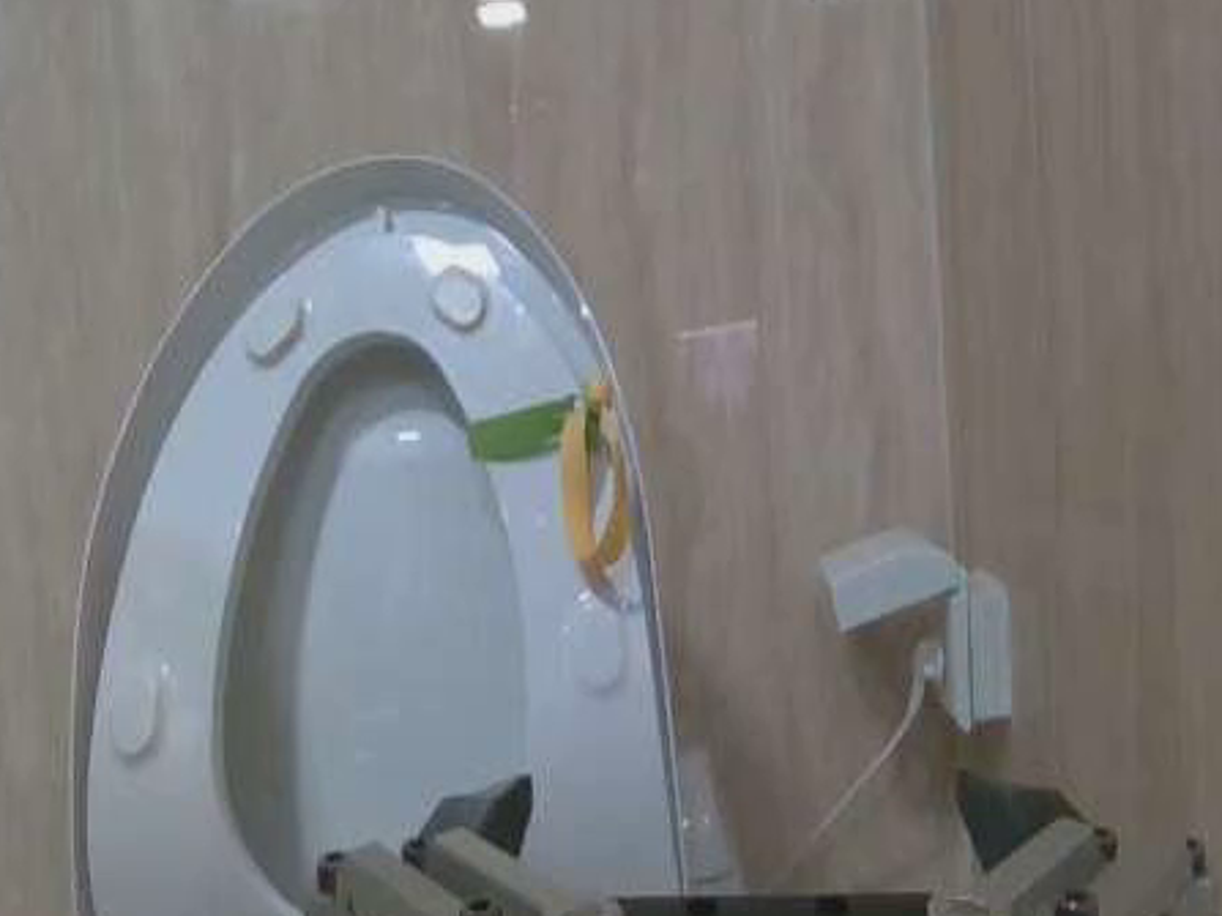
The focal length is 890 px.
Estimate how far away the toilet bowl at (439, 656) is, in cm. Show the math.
Actual size: about 37.9 cm
Endpoints: (74, 687), (660, 638)
Size in pixels = sqrt((660 - 74)^2 + (687 - 638)^2) = 588 px
Distance = focal length * actual size / size in pixels = 890 * 37.9 / 588 = 57.4 cm
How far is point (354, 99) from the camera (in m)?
0.884
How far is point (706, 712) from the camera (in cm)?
93.6
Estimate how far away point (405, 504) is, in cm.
63.8
